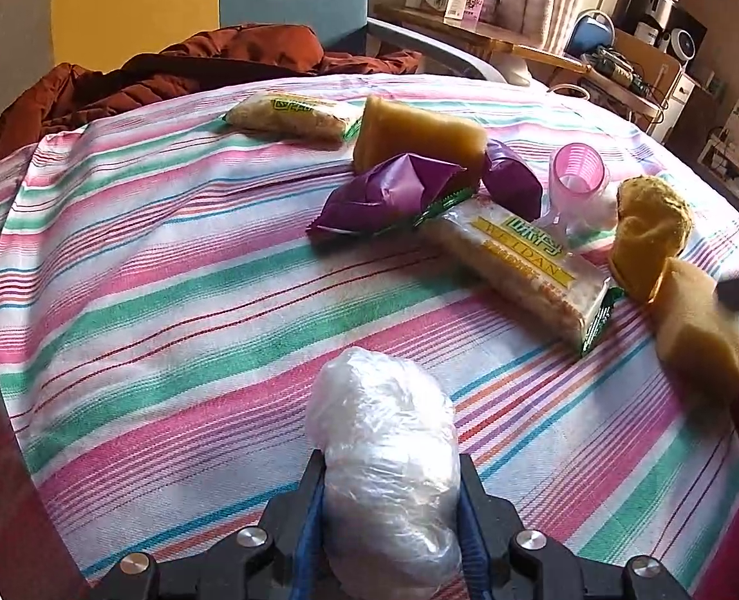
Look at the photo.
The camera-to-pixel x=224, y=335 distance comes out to 15.0 centimeters.
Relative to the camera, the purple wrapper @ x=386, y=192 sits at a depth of 17.0 centimeters.
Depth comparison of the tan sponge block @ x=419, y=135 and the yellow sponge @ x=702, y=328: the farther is the tan sponge block.
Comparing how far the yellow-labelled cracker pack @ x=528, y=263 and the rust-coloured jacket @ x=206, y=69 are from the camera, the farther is the rust-coloured jacket.
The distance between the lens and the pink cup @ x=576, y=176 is 18.7 centimeters.
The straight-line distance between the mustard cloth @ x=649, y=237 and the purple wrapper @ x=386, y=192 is 15.8 centimeters.
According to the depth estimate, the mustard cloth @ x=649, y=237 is 19.1 centimeters from the camera.
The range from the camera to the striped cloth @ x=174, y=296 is 16.1 centimeters.
